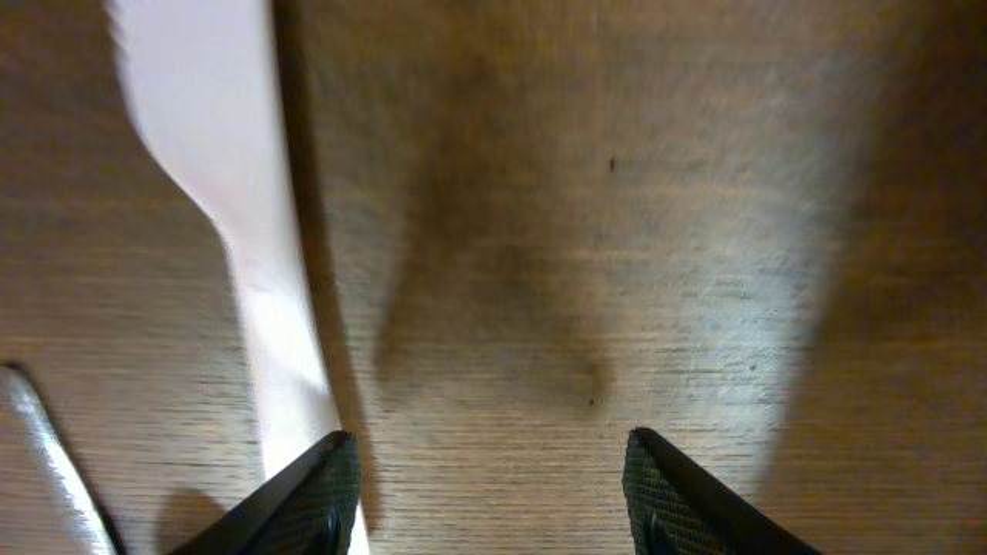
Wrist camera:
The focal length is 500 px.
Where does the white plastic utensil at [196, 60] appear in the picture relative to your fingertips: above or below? above
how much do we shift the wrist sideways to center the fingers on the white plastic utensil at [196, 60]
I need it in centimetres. 4.3 centimeters left
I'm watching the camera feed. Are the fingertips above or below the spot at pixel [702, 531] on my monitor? above
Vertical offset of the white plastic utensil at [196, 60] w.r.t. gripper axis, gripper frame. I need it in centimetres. 6.9 centimeters up
